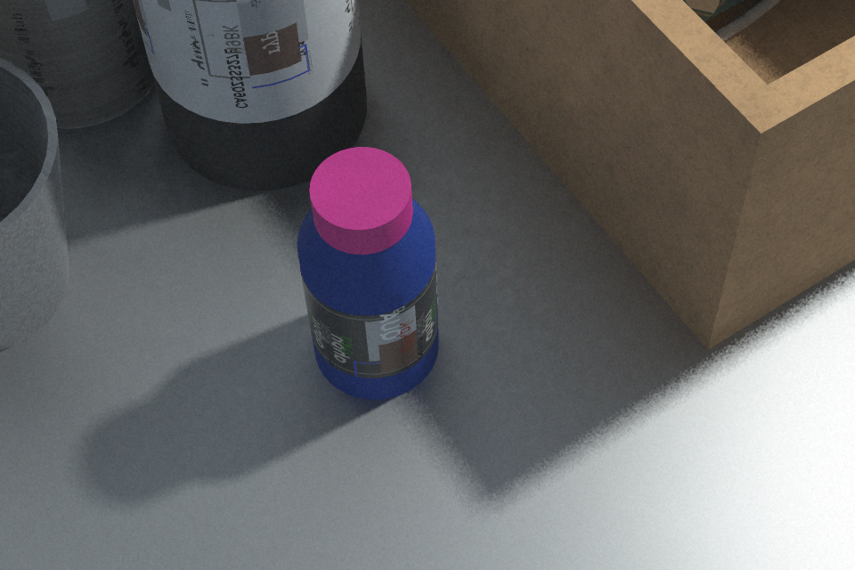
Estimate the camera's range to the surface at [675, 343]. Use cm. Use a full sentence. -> The distance from the camera to the surface at [675, 343] is 54.8 centimeters.
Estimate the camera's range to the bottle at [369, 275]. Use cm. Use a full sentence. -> The distance between the lens and the bottle at [369, 275] is 48.1 centimeters.
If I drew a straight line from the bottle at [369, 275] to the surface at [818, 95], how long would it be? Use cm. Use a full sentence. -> The actual distance between the bottle at [369, 275] and the surface at [818, 95] is close to 14.0 centimeters.
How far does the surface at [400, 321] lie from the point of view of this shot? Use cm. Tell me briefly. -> The surface at [400, 321] is at a depth of 50.1 centimeters.
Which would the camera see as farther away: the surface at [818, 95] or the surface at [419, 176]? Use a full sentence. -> Depth comparison of the surface at [818, 95] and the surface at [419, 176]: the farther is the surface at [419, 176].
